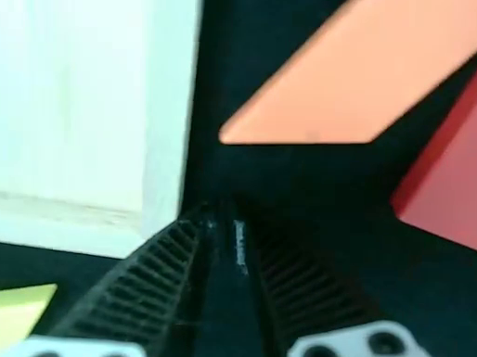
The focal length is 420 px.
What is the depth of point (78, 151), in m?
0.108
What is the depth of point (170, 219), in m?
0.117
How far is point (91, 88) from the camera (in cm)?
10.1
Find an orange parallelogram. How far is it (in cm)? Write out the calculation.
Position in the image: (381, 59)
Edge pixels: (345, 3), (422, 97)
Span in pixels = √((422 − 345)² + (97 − 3)²) = 122 px
Actual span ≈ 2.8 cm
Distance from the camera = focal length × actual span / span in pixels = 420 × 2.8 / 122 = 9.6 cm
